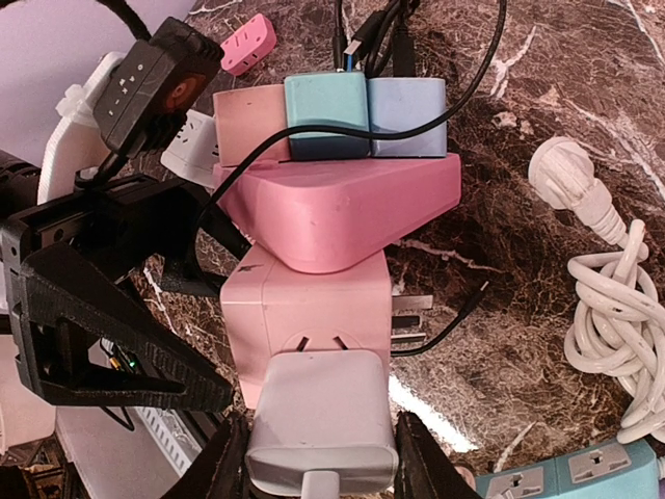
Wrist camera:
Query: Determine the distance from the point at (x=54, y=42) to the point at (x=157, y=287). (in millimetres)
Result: That's roughly 401 millimetres.
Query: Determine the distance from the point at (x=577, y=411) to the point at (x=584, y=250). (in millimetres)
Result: That's roughly 96 millimetres.
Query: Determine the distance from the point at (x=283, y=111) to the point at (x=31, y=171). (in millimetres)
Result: That's roughly 138 millimetres.
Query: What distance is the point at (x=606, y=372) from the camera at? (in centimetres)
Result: 12.9 centimetres or so.
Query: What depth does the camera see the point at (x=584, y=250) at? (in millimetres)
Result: I'd estimate 169 millimetres.
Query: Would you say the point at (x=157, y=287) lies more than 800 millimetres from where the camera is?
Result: no
